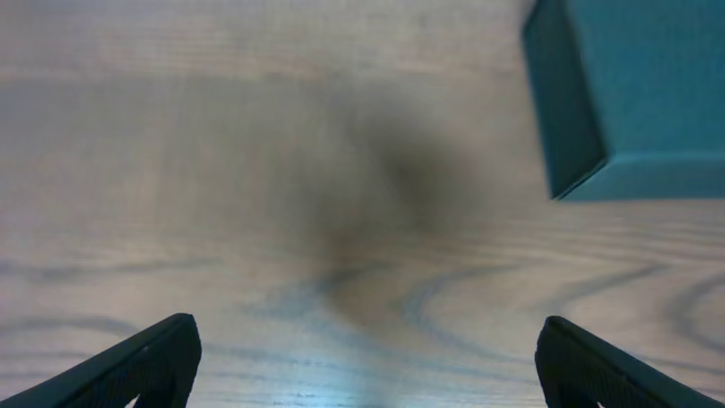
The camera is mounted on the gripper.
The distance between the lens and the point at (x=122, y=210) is 0.32m.
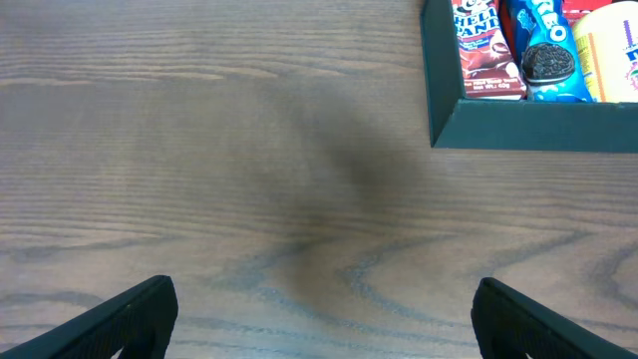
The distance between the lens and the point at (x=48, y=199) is 0.32m.
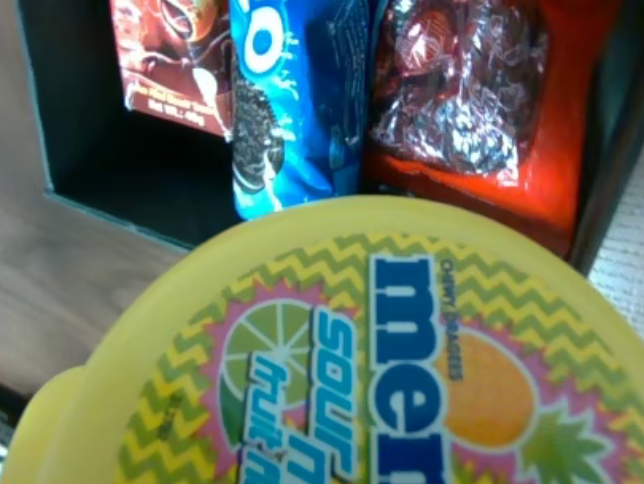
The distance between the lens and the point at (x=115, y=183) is 0.21m.
